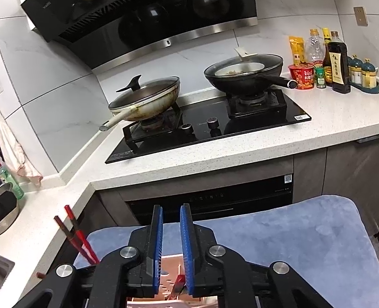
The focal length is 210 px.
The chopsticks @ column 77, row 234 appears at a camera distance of 237 mm.
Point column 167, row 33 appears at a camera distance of 838 mm.
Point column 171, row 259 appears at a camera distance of 243 mm.
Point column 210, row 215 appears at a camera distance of 709 mm.
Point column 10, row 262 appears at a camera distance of 374 mm.
